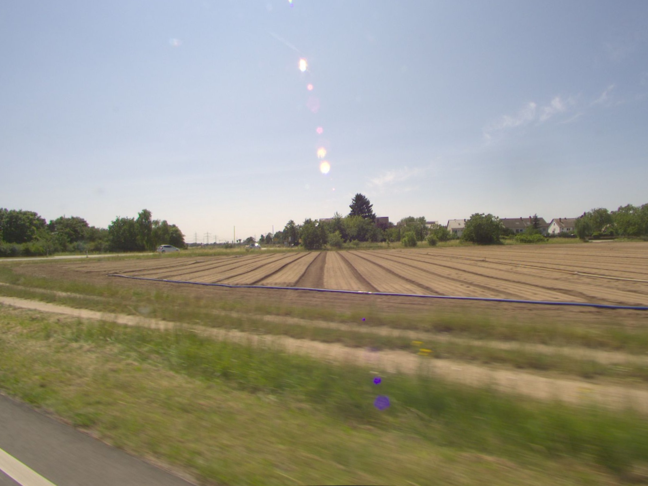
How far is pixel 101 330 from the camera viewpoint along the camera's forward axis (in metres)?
7.23

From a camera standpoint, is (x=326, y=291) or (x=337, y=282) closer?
(x=326, y=291)

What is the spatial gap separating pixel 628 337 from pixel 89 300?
12.9 m

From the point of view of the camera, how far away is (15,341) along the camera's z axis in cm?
720

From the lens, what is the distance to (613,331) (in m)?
6.12

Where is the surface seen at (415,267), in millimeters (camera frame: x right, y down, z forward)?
(6139, 1585, 26258)

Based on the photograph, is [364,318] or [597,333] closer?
[597,333]

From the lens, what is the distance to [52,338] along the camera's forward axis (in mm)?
7445

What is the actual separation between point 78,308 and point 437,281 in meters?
13.0

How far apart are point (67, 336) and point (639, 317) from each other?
11.7m

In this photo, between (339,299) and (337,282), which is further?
(337,282)

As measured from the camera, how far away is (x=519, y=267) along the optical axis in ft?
79.9

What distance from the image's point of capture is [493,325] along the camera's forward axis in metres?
7.16

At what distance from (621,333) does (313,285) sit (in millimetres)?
11797

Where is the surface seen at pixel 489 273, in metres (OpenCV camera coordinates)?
(8.54, 1.54, 20.00)

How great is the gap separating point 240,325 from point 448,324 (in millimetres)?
4129

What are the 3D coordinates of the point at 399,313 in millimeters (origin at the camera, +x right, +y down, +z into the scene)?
(1604, 1437, 8338)

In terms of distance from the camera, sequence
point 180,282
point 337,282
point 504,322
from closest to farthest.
point 504,322, point 337,282, point 180,282

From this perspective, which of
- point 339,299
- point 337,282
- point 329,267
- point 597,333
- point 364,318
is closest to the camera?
point 597,333

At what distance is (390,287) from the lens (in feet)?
49.1

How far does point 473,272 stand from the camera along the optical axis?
21.2 meters

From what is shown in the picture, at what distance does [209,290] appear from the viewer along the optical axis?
1571 cm

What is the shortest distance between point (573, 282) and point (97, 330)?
53.5 feet
